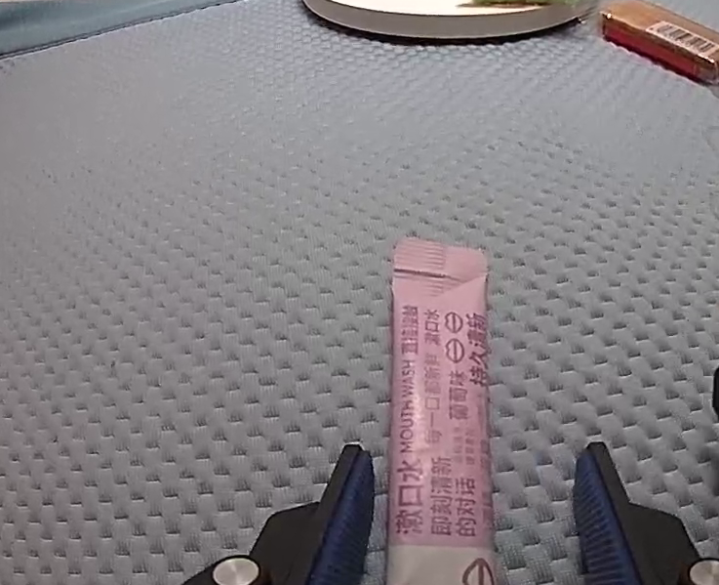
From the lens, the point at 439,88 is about 22 cm away.
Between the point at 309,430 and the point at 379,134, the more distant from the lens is the point at 379,134.
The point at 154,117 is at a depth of 23 cm.
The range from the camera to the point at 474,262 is 16 cm.
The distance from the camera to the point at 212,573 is 8 cm.
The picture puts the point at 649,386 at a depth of 13 cm.
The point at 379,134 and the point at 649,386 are 13 cm apart.
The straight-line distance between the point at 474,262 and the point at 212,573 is 11 cm.
